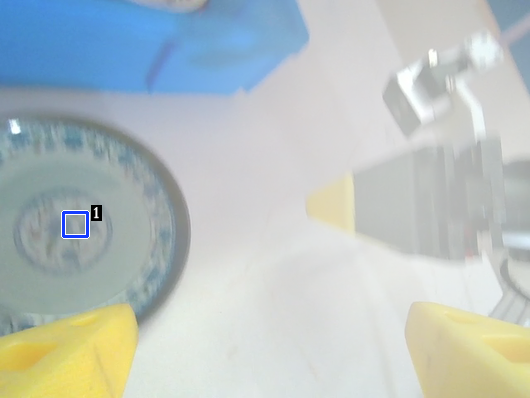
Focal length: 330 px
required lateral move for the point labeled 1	left
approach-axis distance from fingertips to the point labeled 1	11.1 cm
